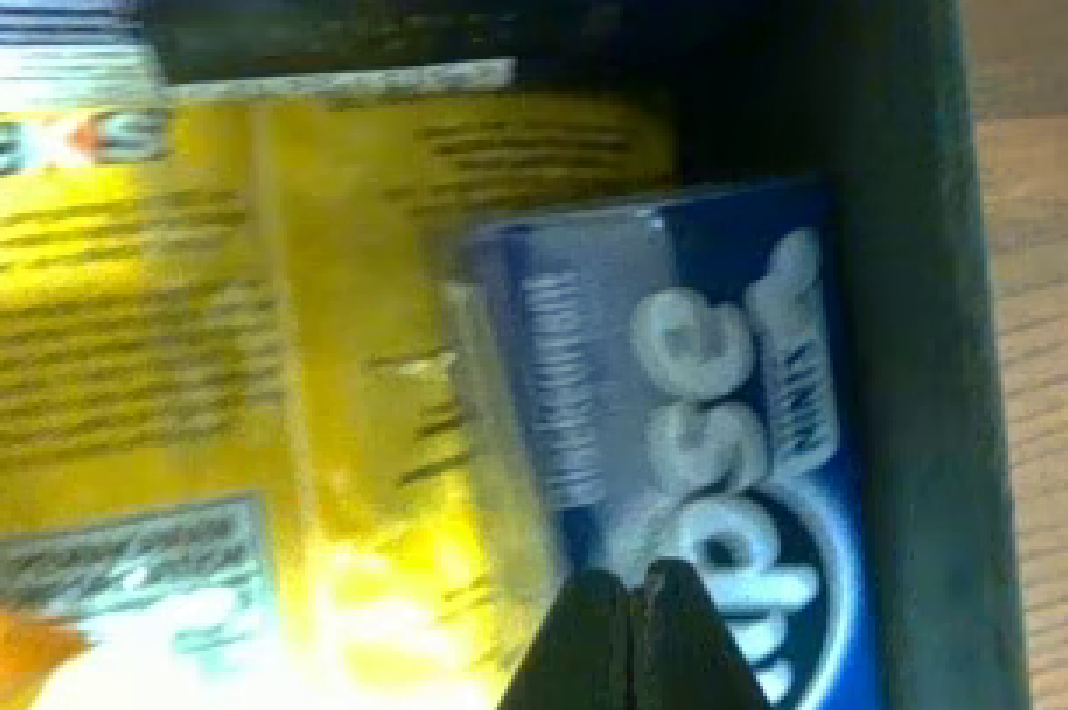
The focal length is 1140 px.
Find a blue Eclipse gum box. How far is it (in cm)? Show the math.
Location: (656, 302)
Edges: (563, 541), (855, 508)
Span in the image = √((855 - 563)² + (541 - 508)²) = 294 px
Actual span ≈ 2.7 cm
Distance = focal length · actual span / span in the image = 1140 · 2.7 / 294 = 10.5 cm
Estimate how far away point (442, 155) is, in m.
0.112
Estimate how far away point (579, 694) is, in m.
0.071
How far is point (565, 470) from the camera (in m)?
0.097
